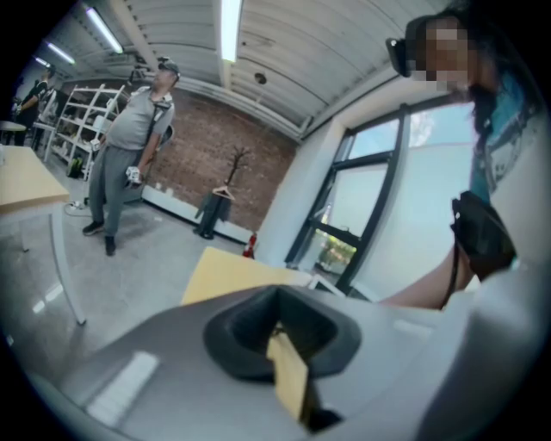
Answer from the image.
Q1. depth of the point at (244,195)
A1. 257.5 cm

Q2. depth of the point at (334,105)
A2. 142.5 cm

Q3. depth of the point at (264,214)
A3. 276.2 cm

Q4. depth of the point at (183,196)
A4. 224.2 cm

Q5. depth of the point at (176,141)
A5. 196.4 cm

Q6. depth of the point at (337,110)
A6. 148.9 cm

